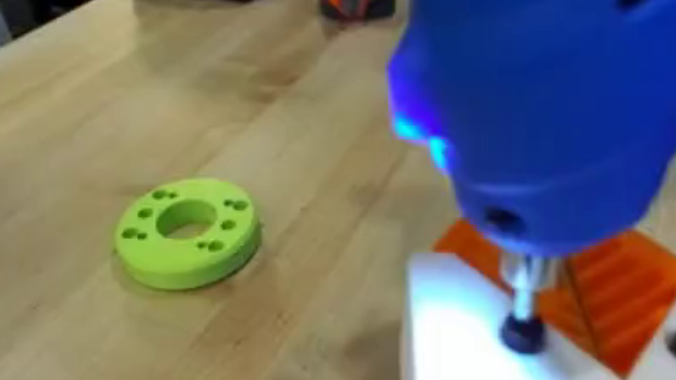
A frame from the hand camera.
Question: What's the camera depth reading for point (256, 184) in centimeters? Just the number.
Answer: 47.1

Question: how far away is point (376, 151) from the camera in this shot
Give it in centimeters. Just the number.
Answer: 49.5

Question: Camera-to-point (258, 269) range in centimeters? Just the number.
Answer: 40.2

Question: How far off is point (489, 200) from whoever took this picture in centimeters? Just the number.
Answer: 12.5

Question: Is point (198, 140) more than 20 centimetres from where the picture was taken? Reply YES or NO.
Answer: YES

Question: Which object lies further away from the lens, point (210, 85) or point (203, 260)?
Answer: point (210, 85)

